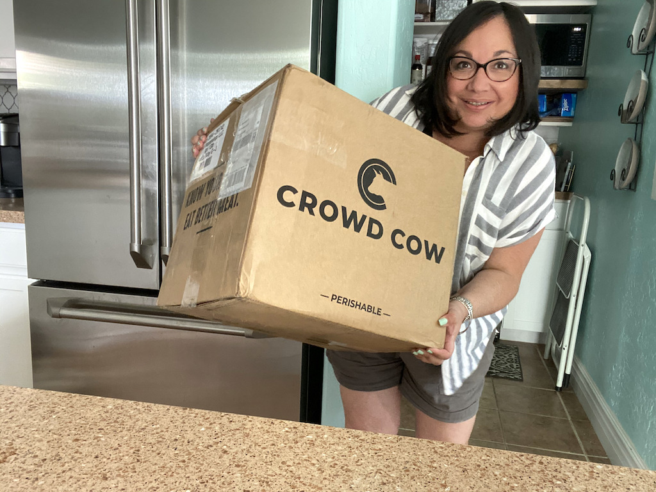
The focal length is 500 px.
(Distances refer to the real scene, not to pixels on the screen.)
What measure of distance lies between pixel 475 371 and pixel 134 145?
1003 millimetres

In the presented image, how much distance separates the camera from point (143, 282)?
144 centimetres

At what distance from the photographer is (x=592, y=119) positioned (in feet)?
9.18

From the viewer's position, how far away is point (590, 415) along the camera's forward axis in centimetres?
226

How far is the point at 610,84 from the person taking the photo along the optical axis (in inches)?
100

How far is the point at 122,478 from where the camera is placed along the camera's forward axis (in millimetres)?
403

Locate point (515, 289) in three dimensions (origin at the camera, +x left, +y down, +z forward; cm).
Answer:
(-38, 9, 100)

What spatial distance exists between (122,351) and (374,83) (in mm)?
1079

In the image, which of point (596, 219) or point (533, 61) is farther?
point (596, 219)

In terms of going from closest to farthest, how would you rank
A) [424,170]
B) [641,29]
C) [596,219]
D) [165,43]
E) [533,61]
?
[424,170], [533,61], [165,43], [641,29], [596,219]

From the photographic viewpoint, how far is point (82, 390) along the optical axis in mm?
1545

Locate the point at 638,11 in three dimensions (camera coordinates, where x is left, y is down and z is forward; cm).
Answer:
(-139, -105, 222)

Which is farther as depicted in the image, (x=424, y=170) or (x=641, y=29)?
(x=641, y=29)

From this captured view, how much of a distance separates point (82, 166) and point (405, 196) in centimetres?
111

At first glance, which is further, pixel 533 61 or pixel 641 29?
pixel 641 29

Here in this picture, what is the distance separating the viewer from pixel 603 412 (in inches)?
83.3

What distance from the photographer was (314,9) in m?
1.28

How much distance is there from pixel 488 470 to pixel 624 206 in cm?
210

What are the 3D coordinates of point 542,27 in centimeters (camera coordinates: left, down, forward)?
(-131, -133, 301)

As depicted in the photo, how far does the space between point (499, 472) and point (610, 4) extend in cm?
302

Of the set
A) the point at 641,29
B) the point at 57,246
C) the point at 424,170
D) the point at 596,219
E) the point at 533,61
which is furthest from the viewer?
the point at 596,219

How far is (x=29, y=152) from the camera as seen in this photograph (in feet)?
4.67

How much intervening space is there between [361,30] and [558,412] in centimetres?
197
